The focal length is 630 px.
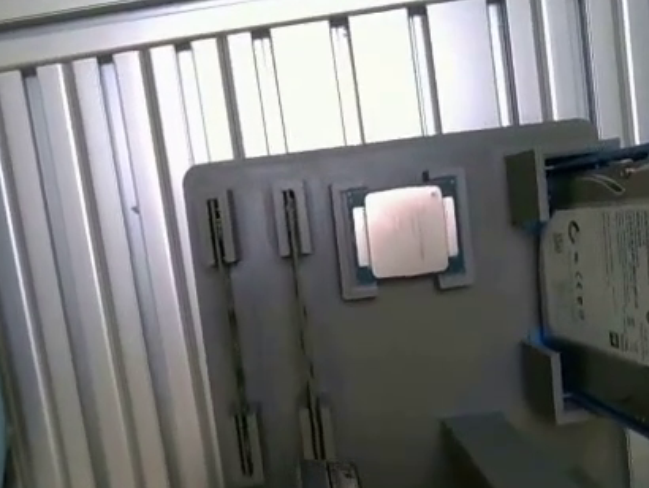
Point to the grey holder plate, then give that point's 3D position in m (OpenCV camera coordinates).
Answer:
(406, 411), at (0.042, 0.086, 0.321)

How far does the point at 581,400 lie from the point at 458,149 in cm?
13.2

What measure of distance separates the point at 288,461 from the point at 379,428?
0.050 m

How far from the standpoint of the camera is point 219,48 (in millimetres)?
320

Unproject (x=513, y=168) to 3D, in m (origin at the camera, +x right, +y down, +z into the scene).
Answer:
(0.090, -0.036, 0.310)

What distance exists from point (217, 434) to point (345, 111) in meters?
0.180

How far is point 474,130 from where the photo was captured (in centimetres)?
32.0

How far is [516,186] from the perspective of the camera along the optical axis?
31.0 cm

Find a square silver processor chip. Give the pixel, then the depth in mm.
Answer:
(406, 235), 305 mm

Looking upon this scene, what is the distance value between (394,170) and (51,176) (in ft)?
0.584

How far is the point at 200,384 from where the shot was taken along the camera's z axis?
0.323m

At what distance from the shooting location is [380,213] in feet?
0.996

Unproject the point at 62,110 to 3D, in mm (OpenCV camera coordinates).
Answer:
(-134, -69, 315)

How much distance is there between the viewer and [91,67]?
31.6cm

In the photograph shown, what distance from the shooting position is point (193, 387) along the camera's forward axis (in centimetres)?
32.2

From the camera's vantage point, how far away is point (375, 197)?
303mm
